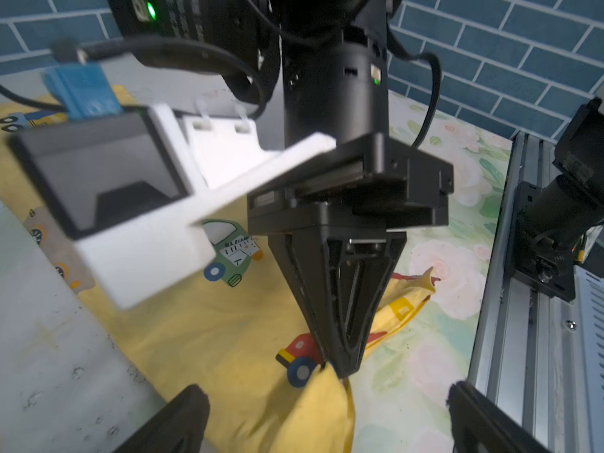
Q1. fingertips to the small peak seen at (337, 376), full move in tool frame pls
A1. right by 0.6 centimeters; down by 3.2 centimeters; forward by 2.7 centimeters

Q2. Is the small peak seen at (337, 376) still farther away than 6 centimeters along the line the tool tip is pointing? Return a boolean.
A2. false

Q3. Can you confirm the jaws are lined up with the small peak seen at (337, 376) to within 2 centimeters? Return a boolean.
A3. false

